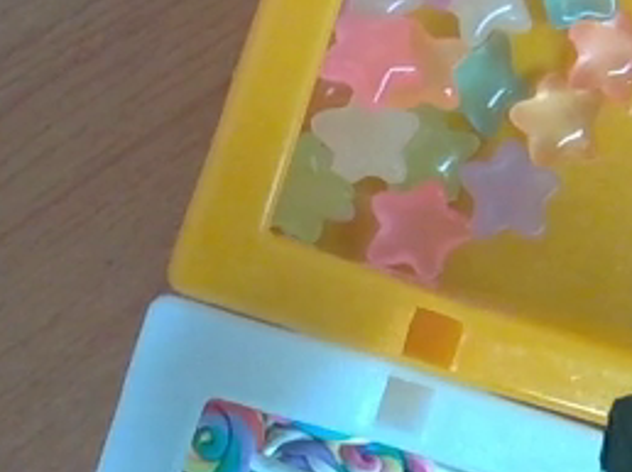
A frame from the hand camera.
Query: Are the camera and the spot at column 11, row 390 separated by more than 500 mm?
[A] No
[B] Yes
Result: [A]
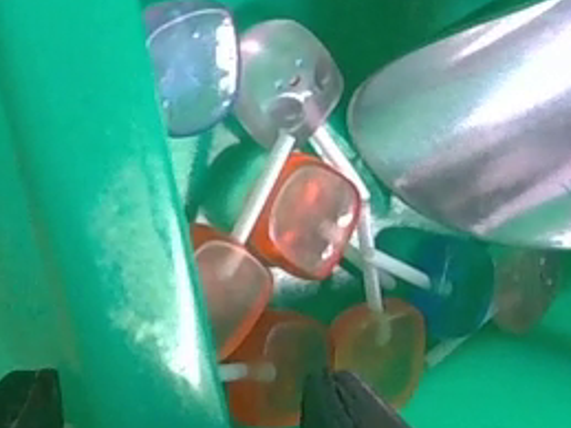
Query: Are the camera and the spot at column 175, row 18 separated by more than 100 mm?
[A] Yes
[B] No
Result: [A]
